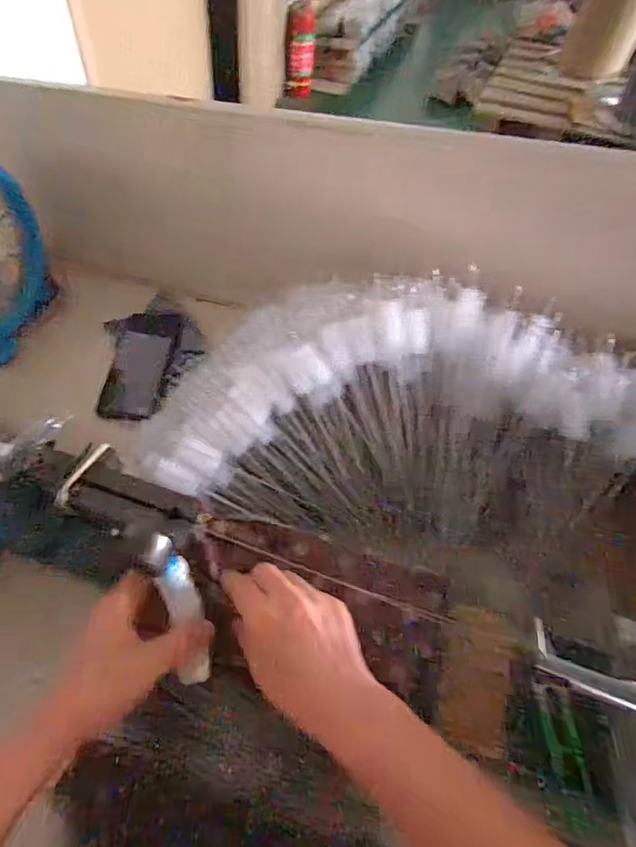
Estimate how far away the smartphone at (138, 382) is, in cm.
62.6
